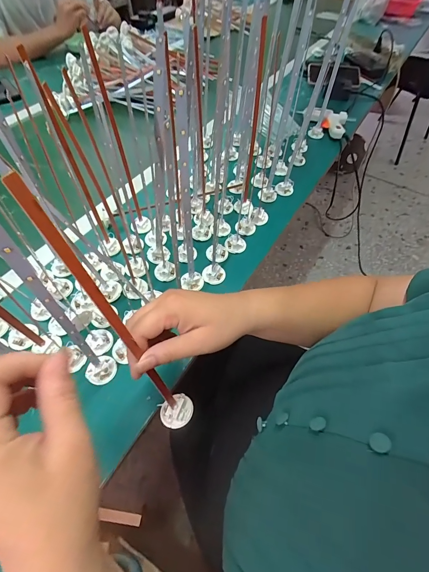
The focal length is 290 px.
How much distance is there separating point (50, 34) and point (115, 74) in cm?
28.5

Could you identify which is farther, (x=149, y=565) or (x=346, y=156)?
(x=346, y=156)

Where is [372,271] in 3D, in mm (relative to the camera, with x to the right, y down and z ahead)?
(762, -68, 1390)

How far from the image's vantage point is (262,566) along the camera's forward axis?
6.65 inches

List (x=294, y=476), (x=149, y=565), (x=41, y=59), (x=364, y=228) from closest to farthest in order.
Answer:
1. (x=294, y=476)
2. (x=149, y=565)
3. (x=41, y=59)
4. (x=364, y=228)

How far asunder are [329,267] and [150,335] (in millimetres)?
1330

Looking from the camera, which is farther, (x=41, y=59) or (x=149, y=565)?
(x=41, y=59)

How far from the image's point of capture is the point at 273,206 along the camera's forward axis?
59.8cm

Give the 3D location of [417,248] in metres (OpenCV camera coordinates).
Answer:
(1.014, -0.187, 1.443)

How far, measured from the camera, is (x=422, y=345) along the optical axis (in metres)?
0.208

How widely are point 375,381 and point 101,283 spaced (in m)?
0.379

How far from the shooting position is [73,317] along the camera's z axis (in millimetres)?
412

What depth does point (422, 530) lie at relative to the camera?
0.137 meters

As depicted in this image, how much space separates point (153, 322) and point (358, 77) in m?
1.033

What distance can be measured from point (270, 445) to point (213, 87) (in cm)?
60.4

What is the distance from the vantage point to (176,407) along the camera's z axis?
0.334m

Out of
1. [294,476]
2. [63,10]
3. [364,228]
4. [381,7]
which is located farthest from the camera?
[364,228]

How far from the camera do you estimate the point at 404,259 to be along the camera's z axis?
1421mm

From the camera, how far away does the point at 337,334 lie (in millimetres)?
276

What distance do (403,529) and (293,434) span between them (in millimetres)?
82

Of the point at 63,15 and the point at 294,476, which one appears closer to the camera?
the point at 294,476

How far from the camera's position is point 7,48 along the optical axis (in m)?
0.885

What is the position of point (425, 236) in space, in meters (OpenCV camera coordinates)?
(1.076, -0.251, 1.479)
